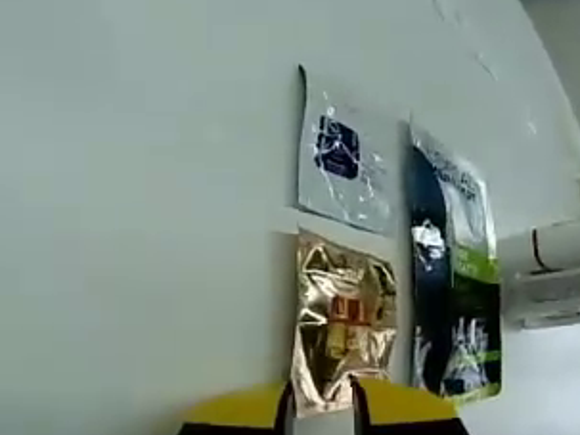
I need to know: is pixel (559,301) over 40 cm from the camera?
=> no
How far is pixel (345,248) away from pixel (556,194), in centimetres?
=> approximately 53.4 cm
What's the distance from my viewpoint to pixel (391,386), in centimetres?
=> approximately 10.8 cm
